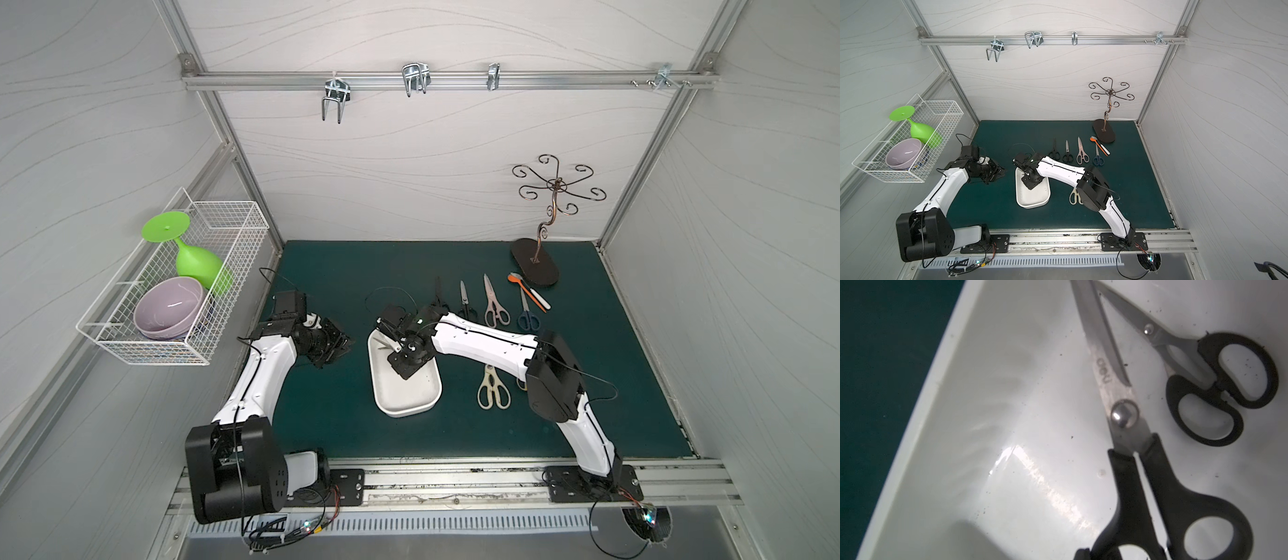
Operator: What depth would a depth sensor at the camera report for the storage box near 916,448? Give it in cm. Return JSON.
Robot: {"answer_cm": 9.8}
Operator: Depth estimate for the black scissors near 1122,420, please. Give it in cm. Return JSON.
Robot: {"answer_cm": 7.7}
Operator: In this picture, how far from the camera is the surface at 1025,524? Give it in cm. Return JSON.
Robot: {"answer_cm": 15.8}
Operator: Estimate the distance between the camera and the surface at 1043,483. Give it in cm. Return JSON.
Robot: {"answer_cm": 15.2}
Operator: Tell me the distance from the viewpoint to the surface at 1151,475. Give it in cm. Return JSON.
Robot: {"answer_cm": 7.9}
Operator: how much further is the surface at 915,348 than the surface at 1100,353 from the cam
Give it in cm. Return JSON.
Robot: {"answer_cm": 8.3}
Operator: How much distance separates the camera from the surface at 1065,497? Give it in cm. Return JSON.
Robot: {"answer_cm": 15.0}
